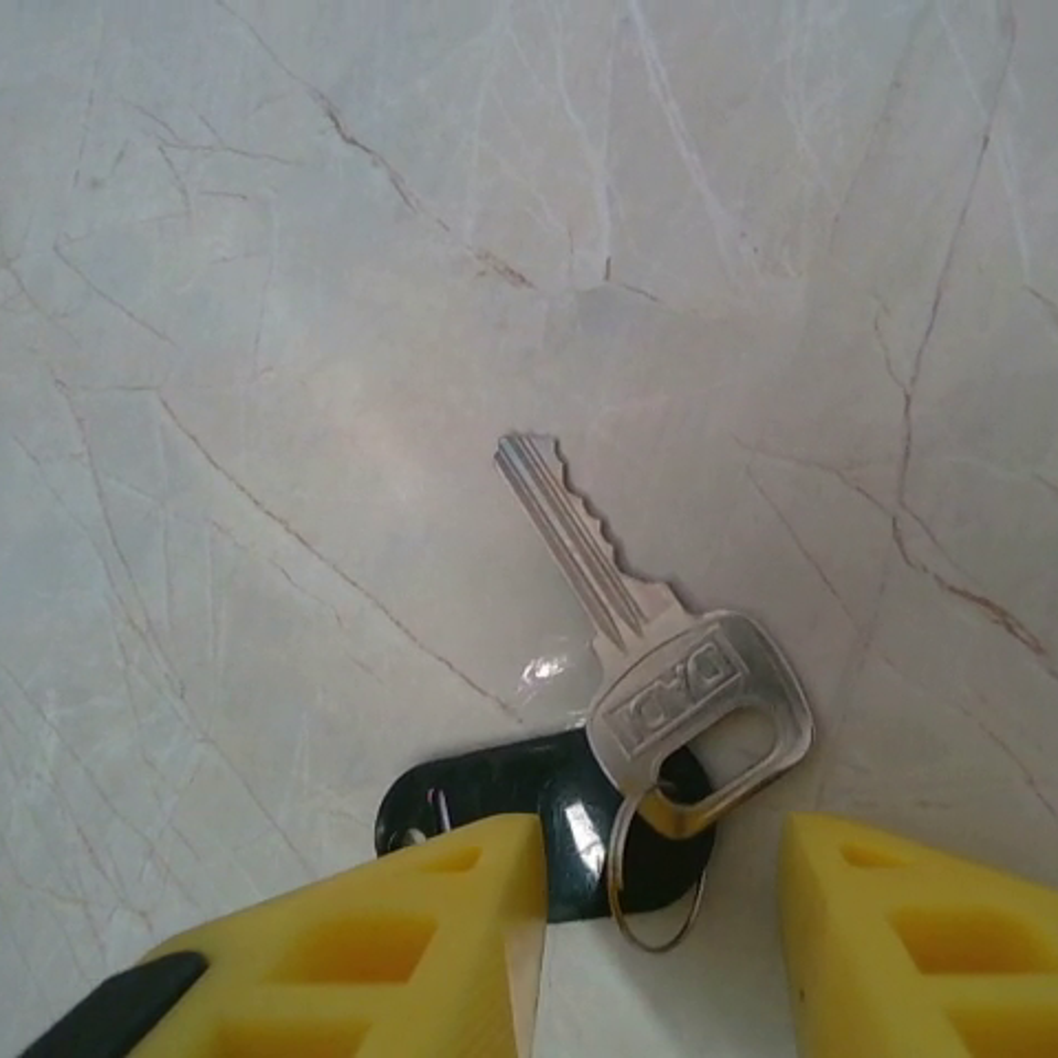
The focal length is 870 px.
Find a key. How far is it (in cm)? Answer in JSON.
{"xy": [682, 671], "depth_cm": 10.1}
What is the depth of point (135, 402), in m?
0.141
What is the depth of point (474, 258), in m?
0.115
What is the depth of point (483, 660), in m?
0.113
